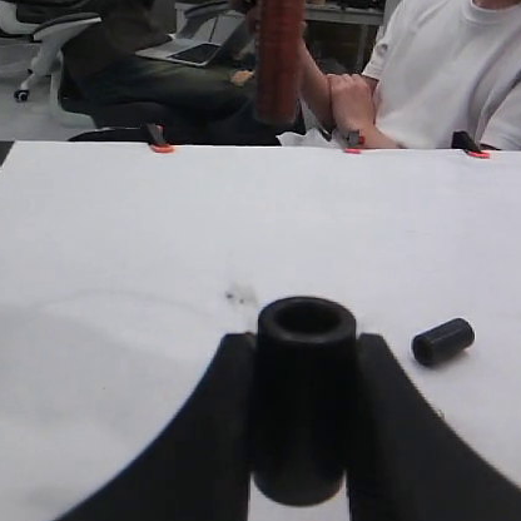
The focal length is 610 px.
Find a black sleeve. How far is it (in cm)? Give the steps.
Position in the image: (304, 393)
Edge pixels: (295, 506), (312, 297)
Size in pixels = sqrt((312 - 295)**2 + (506 - 297)**2) = 210 px
Physical size ~ 3.7 cm
Depth = focal length * physical size / size in pixels = 610 * 3.7 / 210 = 10.7 cm
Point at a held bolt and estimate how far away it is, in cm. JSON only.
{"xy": [281, 26], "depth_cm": 10.4}
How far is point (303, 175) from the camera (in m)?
0.555
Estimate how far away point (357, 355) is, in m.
0.105
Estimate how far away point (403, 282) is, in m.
0.403
